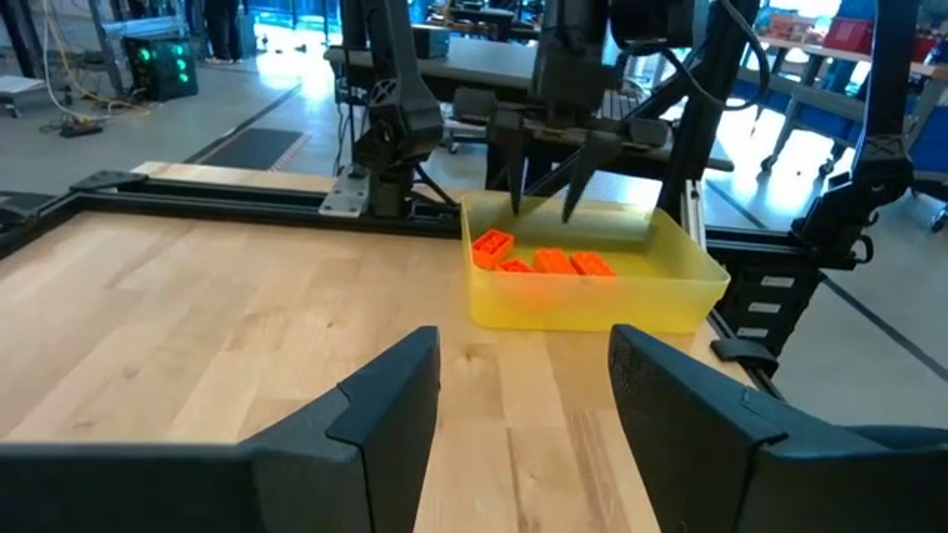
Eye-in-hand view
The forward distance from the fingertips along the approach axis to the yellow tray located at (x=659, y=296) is 319 millimeters.
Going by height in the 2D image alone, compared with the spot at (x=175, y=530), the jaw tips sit higher.
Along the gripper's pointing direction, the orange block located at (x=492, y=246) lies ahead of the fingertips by 429 millimeters.
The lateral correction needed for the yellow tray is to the right.
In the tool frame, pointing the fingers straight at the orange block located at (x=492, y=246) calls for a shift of 5 millimeters to the right and 106 millimeters down.
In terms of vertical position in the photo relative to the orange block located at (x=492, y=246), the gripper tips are further down.
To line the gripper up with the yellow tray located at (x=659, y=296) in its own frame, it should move 160 millimeters to the right and 121 millimeters down.
